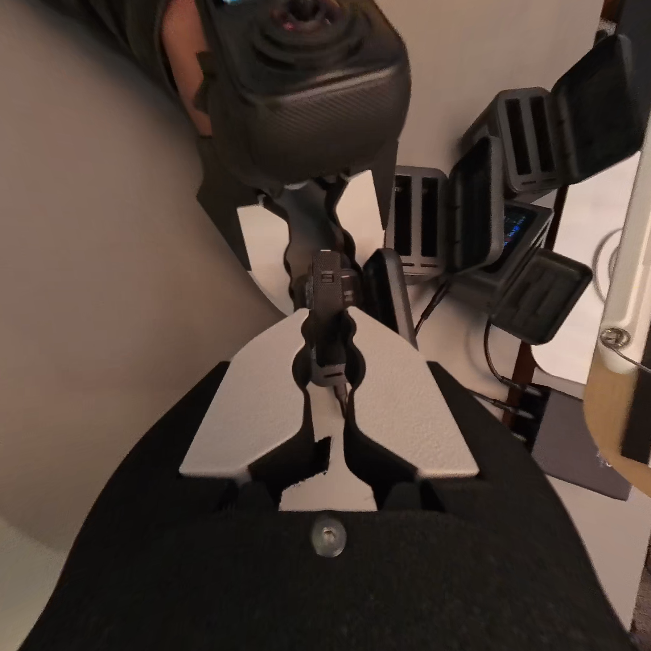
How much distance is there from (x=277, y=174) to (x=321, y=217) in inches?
7.08

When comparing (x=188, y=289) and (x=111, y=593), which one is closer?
(x=111, y=593)

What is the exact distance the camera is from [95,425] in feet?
0.735

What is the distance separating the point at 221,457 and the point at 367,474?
35mm

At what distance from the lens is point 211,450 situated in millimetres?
67

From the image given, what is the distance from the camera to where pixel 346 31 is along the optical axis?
68 mm

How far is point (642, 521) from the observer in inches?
10.63

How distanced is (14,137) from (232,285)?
19.1 cm

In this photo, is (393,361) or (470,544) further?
(393,361)

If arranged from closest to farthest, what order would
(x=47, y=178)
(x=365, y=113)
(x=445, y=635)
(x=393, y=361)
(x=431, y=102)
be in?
1. (x=445, y=635)
2. (x=365, y=113)
3. (x=393, y=361)
4. (x=47, y=178)
5. (x=431, y=102)

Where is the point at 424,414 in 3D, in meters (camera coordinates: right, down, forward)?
(0.026, 0.023, 0.076)

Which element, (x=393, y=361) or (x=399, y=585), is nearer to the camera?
(x=399, y=585)

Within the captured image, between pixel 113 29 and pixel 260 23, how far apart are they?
0.184 m

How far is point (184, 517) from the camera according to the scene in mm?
55

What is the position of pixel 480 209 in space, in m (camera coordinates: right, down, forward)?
(0.098, -0.073, 0.184)

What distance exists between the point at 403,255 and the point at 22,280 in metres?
0.283

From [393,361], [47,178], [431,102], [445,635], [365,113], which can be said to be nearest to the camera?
[445,635]

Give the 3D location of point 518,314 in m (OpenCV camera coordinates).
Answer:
(0.157, -0.008, 0.235)

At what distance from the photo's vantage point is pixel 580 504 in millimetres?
264

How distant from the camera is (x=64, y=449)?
22.1 centimetres

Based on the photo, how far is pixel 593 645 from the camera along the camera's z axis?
0.038 m

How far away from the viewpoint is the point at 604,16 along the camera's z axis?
0.296m

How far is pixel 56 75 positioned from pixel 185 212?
0.137m
